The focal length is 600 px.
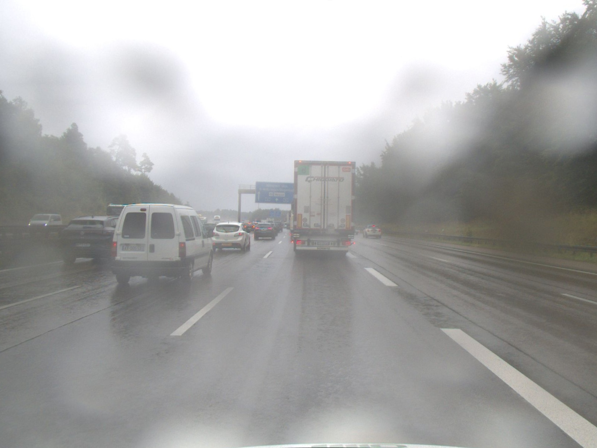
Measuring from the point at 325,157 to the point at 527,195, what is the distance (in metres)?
39.9

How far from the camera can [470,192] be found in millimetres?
76799

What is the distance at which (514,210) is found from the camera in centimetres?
6227

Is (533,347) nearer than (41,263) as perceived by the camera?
Yes

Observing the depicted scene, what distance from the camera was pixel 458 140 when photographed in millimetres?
72766

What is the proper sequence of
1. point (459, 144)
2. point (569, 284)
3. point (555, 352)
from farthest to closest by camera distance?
point (459, 144)
point (569, 284)
point (555, 352)

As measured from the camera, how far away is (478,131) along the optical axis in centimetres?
7122

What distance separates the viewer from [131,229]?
548 inches

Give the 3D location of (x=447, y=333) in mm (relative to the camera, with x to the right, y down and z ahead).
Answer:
(2103, 1478, 8405)

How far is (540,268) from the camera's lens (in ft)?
70.5

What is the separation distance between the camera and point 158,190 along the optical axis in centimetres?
1391

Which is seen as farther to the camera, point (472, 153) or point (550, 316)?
point (472, 153)

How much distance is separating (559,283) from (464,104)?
210ft

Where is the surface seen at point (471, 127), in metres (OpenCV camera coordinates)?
(20.92, -11.08, 72.06)

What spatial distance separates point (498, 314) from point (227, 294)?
563 cm

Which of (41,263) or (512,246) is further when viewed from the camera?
(512,246)

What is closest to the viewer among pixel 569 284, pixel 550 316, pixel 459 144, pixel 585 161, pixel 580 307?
pixel 550 316

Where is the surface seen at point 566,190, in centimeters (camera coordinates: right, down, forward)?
(2257, -271, 4964)

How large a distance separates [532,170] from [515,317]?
54.4 metres

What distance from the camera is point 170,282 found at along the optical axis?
13.9 meters

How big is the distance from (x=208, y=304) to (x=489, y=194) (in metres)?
70.8

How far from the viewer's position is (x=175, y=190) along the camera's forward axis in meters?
13.9

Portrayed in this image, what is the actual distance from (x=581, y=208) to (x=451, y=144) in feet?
102
